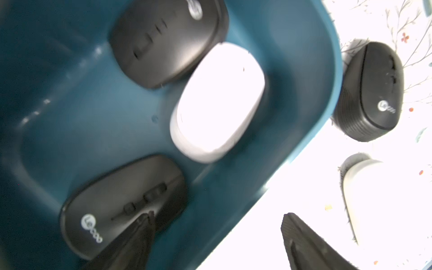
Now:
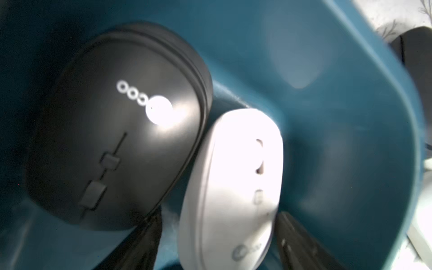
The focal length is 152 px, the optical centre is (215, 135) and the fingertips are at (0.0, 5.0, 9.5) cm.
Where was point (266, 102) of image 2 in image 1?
[259, 50]
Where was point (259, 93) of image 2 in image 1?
[257, 44]
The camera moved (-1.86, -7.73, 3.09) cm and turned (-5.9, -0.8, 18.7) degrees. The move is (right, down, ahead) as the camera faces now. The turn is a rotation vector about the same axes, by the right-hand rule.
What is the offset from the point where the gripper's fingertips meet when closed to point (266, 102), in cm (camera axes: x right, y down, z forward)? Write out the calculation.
Same point in image 1: (259, 50)
Lens distortion: small
Corrected for the turn = (259, 50) rotated by (5.9, 0.8, -18.7) degrees = (230, 17)
Disparity in y = 17 - 102 = -85 px
Pixels from centre = 17 - 135 = -118 px
Depth = (focal length * move down - pixels from centre * move ahead) / disparity = (152 * (-7.73) - (-118) * 3.09) / (-85) = (-1174.96 - (-364.62)) / (-85) = -810.34 / (-85) = 9.5 cm
Right of the camera ~ 3.2 cm
Down from the camera ~ -1.9 cm
From the fingertips = (right, down, depth) - fingertips = (3.2, -1.9, 9.5) - (0.0, 5.0, 9.5) = (3.2, -6.9, 0.0) cm
Between the fingers? no
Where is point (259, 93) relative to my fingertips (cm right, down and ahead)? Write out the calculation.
Same point in image 1: (257, 44)
Lens distortion: small
Corrected for the turn = (257, 44) rotated by (5.9, 0.8, -18.7) degrees = (226, 11)
Disparity in y = 11 - 93 = -82 px
Pixels from centre = 11 - 135 = -124 px
Depth = (focal length * move down - pixels from centre * move ahead) / disparity = (152 * (-7.73) - (-124) * 3.09) / (-82) = (-1174.96 - (-383.16)) / (-82) = -791.8 / (-82) = 9.7 cm
Right of the camera ~ 2.8 cm
Down from the camera ~ -2.5 cm
From the fingertips = (right, down, depth) - fingertips = (2.8, -2.5, 9.7) - (0.0, 5.0, 9.5) = (2.8, -7.5, 0.2) cm
Between the fingers? no
